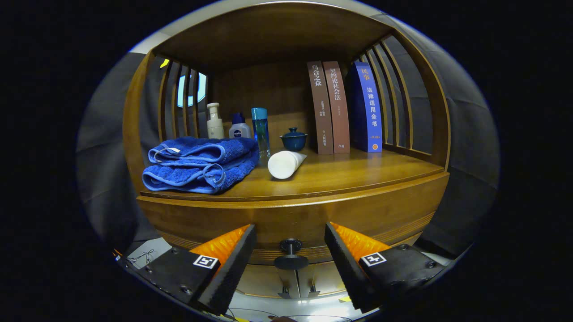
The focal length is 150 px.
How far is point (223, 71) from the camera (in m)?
0.384
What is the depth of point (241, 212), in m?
0.128
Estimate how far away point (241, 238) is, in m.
0.102
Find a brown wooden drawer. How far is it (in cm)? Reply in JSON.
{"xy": [358, 215], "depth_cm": 13.1}
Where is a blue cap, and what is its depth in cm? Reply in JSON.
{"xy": [237, 118], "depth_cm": 35.3}
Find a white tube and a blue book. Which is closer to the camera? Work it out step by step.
White tube: pixel (285, 163), depth ≈ 17.8 cm
Blue book: pixel (368, 107), depth ≈ 26.9 cm
Comparison: 17.8 < 26.9
Closer to the camera: white tube
